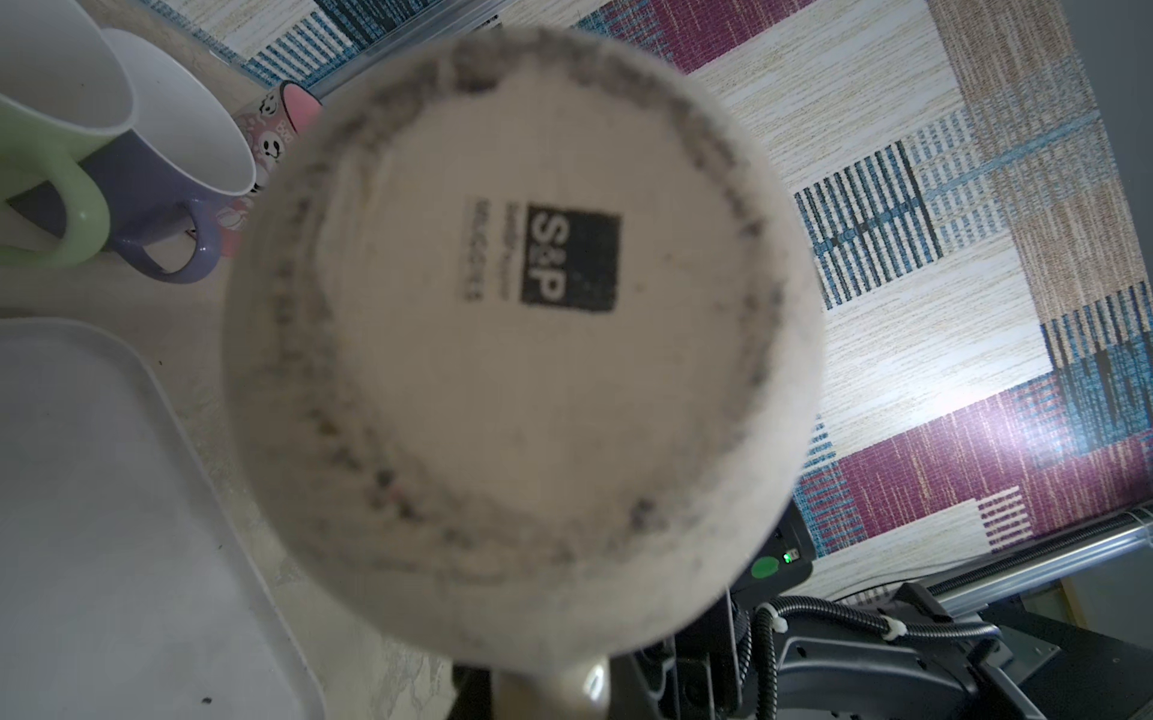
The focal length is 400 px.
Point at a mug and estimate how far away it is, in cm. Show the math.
Pixel: (174, 168)
Edge pixels: (150, 277), (184, 68)
Apparent span = √((184 - 150)² + (277 - 68)²) = 212 px
Physical span ≈ 12.1 cm
Distance from the camera = focal length · physical span / apparent span = 400 · 12.1 / 212 = 22.8 cm
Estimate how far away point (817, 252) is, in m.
0.54
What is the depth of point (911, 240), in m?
0.53
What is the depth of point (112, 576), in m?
0.18
